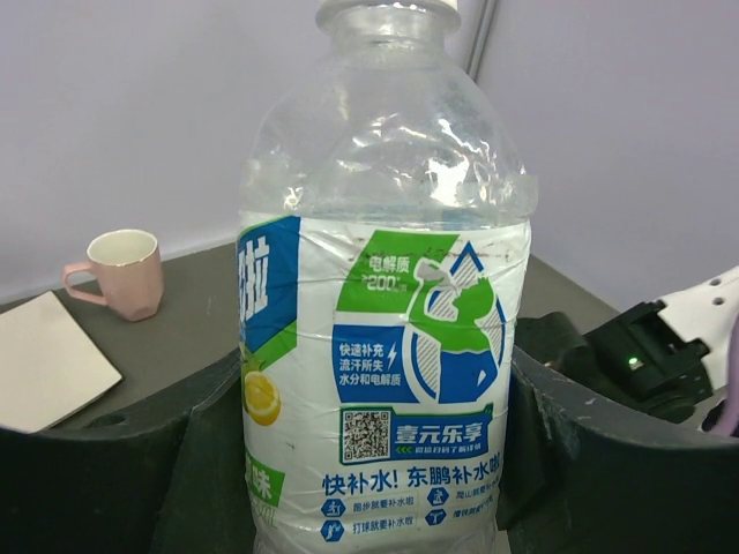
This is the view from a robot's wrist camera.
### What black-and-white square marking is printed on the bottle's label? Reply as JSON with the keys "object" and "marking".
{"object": "bottle label", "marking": "QR code"}

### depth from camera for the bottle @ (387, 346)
That's 81 mm.

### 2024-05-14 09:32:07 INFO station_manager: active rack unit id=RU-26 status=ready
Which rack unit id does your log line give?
Rack unit RU-26

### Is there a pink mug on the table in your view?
Yes, a pink mug stands on the table at the left.

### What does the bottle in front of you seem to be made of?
It seems to be made of clear plastic.

